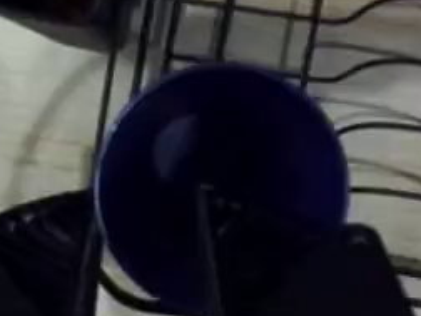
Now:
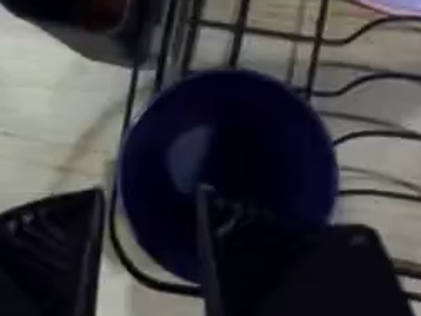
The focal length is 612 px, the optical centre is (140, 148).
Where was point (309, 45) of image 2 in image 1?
[306, 25]
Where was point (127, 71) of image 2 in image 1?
[104, 56]
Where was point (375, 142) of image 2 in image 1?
[377, 134]
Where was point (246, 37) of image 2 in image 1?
[236, 15]
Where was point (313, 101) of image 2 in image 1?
[309, 88]
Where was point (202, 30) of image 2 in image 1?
[188, 8]
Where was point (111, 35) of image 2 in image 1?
[83, 22]
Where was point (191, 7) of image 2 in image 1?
out of view
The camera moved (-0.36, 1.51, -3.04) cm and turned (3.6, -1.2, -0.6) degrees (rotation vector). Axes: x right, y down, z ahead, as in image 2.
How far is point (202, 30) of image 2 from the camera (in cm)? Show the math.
Same point in image 1: (188, 8)
Lens distortion: small
With the camera's turn undone = (188, 8) rotated by (-3.6, 1.2, 0.6) degrees = (202, 48)
Disparity in y = 48 - 30 = 18 px
Pixels from centre = 48 - 148 = -100 px
Depth = (focal length · move down - pixels from centre · move ahead) / disparity = (612 · 1.51 - (-100) · (-3.04)) / 18 = (924.12 - 304) / 18 = 620.12 / 18 = 34.5 cm
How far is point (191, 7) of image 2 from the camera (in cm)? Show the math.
Same point in image 1: out of view, so can't triangulate
Depth ≈ 33.3 cm
